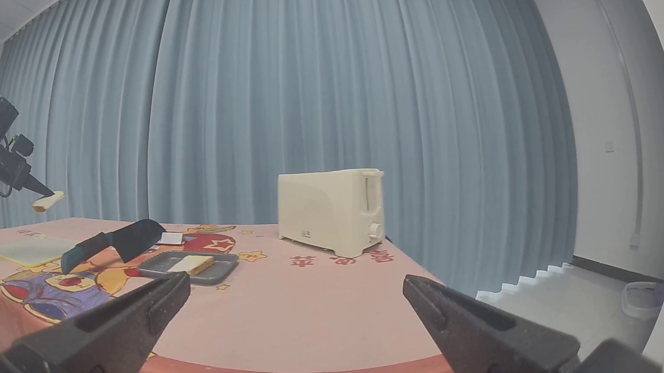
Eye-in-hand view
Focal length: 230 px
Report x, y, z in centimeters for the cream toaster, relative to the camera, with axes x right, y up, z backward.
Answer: (6.2, -8.4, -41.7)
